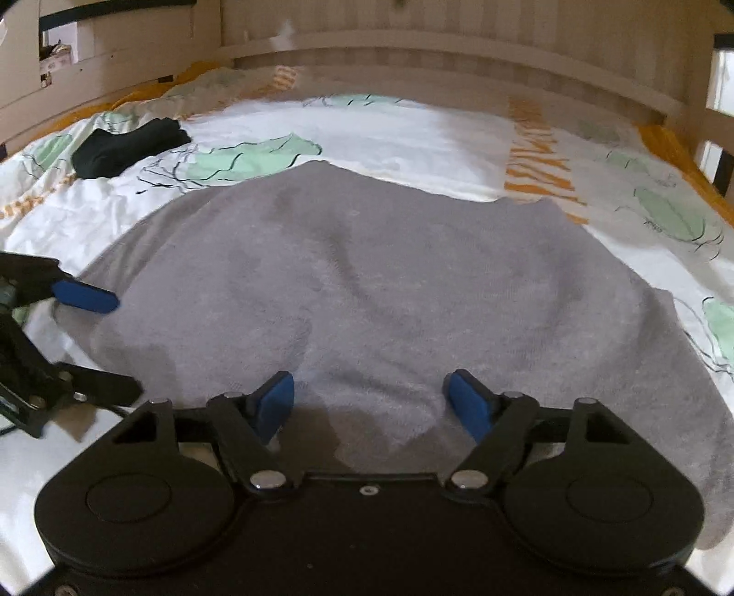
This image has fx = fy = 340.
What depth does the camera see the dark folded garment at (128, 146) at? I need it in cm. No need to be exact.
About 47 centimetres
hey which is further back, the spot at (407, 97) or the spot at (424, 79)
The spot at (424, 79)
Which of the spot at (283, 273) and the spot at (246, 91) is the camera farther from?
The spot at (246, 91)
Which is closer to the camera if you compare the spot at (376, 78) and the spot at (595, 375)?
The spot at (595, 375)
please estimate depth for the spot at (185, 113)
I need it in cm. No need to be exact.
About 73 centimetres
